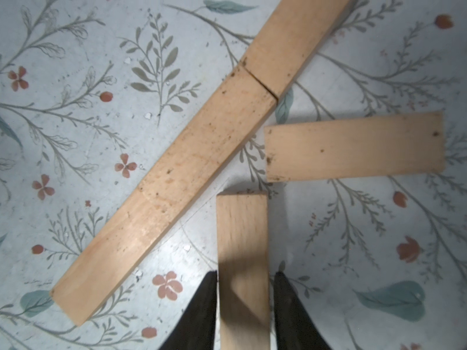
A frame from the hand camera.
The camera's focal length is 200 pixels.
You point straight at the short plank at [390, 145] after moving 6 centimeters to the right and 6 centimeters up.
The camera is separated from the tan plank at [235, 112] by 9 centimeters.
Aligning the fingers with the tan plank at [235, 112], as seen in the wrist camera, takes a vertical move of 7 centimeters up.
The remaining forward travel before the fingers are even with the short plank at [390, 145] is 2 centimeters.
